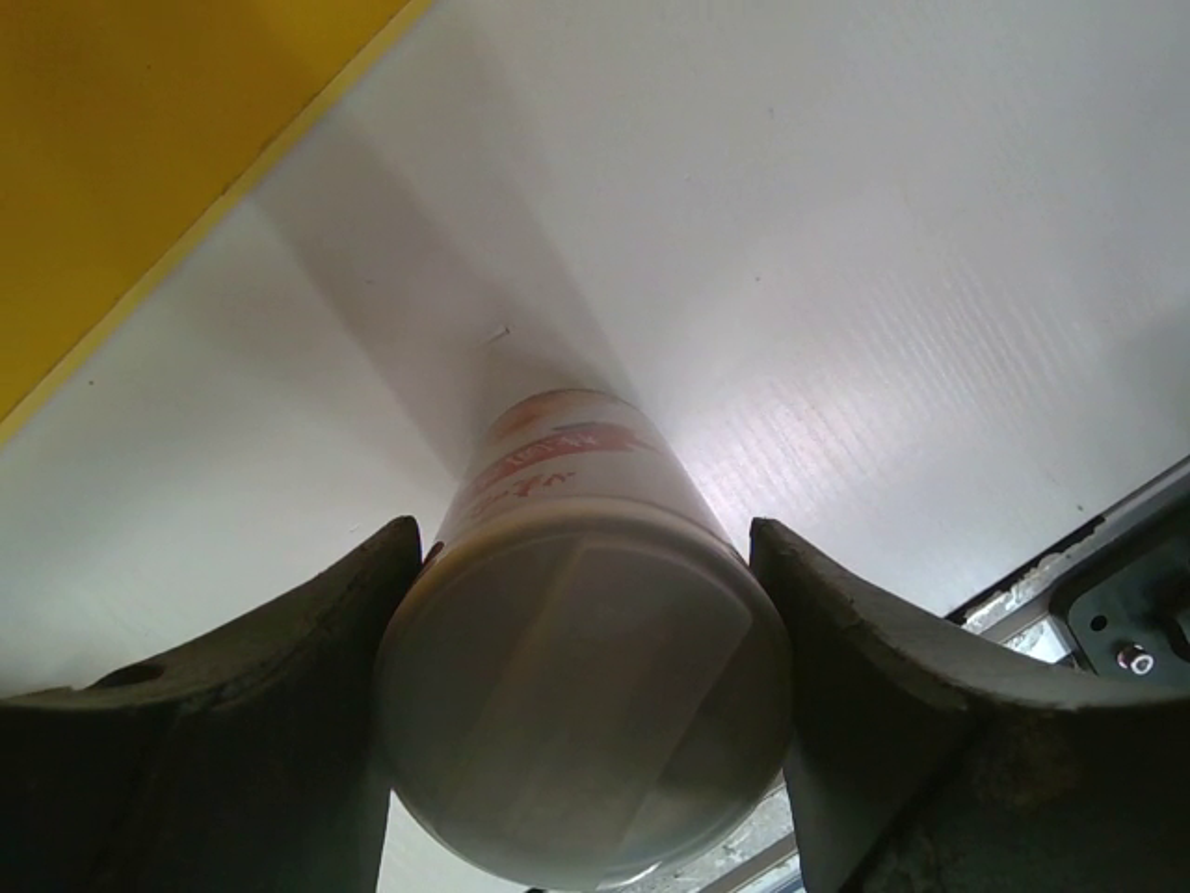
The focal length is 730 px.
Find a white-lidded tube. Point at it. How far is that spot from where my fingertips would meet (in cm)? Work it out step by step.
Where the fingertips would meet: pixel (589, 538), depth ≈ 14.9 cm
White-lidded tube: pixel (584, 661), depth ≈ 10.0 cm
Forward = object depth − fingertip depth = 10.0 − 14.9 = -4.9 cm
Right of the fingertips ≈ 0.0 cm
Down from the fingertips ≈ 1.1 cm
Straight-line distance = √(forward² + right² + down²) = √((-4.9)² + 0.0² + 1.1²) = 5.0 cm
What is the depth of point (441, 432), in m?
0.234
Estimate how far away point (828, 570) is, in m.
0.113
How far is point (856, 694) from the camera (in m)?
0.090
